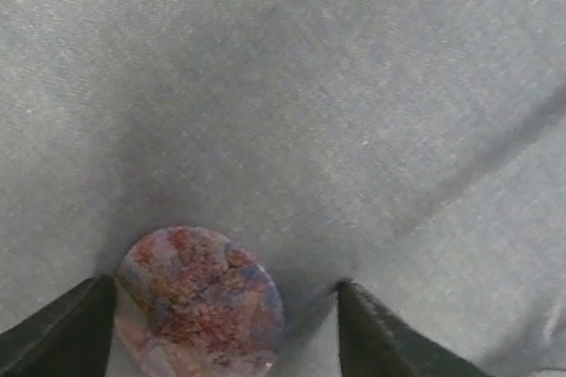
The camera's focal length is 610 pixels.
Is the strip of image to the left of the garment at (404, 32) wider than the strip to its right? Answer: yes
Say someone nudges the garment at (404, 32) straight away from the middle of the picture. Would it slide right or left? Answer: right
